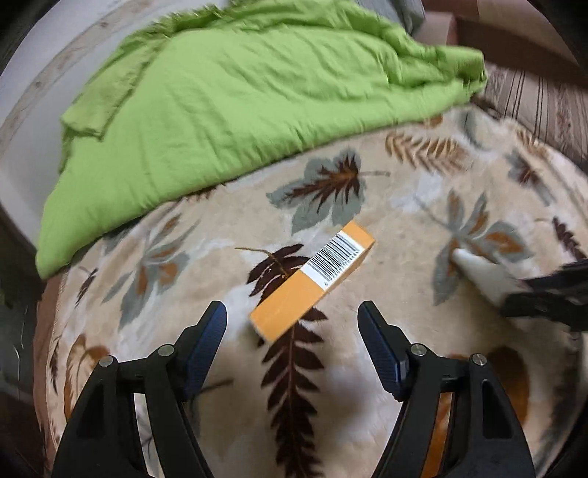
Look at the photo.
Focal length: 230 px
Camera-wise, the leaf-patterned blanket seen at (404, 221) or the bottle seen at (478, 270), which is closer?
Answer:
The bottle
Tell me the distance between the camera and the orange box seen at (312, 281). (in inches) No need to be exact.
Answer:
6 in
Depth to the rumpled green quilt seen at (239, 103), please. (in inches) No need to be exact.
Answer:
13 in
